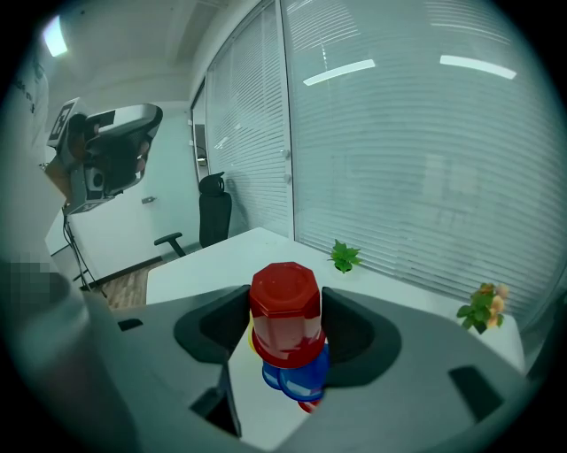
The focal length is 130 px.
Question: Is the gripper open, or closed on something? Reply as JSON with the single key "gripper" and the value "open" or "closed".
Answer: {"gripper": "closed"}

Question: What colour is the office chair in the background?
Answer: The office chair is black.

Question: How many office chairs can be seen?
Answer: There is one office chair.

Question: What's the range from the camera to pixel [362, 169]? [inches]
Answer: 13.3 inches

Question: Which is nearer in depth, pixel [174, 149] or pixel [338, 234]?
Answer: pixel [338, 234]

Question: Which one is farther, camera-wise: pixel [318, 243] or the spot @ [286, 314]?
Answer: pixel [318, 243]

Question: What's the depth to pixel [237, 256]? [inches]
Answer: 20.0 inches

